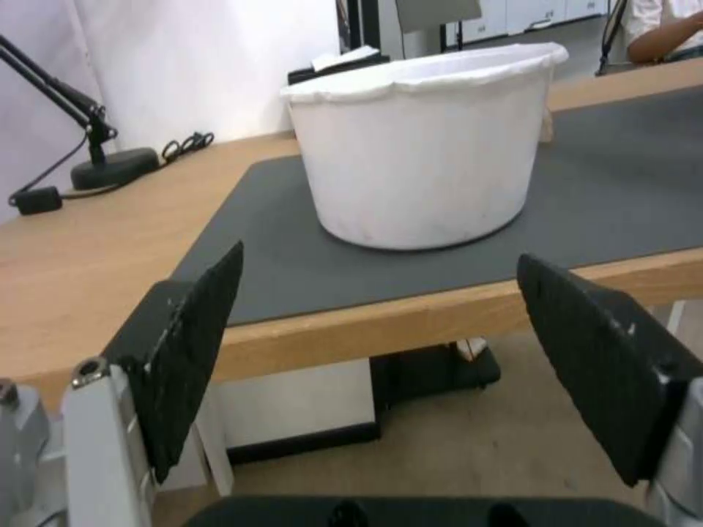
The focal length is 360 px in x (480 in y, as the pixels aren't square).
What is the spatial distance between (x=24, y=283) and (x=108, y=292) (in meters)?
0.122

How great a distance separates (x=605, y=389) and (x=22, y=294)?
0.446m

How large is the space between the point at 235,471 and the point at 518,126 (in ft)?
3.859

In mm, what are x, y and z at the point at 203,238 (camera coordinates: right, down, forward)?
(-152, -21, 365)

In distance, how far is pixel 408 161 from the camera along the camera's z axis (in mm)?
240

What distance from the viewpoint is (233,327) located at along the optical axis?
0.809 feet

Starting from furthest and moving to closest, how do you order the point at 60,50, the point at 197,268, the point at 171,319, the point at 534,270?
the point at 60,50, the point at 197,268, the point at 534,270, the point at 171,319

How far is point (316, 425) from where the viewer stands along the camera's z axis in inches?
44.95

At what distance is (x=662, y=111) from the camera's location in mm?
496

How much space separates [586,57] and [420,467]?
310.7 centimetres

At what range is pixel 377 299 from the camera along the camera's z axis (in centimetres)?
24.2

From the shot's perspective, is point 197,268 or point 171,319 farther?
point 197,268

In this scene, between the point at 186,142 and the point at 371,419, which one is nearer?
the point at 186,142

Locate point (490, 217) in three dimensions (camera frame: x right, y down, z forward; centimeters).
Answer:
(10.7, -2.9, 27.4)

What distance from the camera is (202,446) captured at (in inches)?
43.26

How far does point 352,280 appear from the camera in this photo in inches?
10.31

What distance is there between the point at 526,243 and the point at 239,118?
0.710 metres

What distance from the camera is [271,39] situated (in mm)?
769

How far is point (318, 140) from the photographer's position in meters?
0.258

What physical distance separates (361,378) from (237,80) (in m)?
0.702

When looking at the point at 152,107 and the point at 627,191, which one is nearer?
the point at 627,191

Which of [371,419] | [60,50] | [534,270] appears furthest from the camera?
[371,419]

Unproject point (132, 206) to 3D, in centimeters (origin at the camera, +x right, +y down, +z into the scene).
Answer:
(-31.0, -6.4, 50.2)
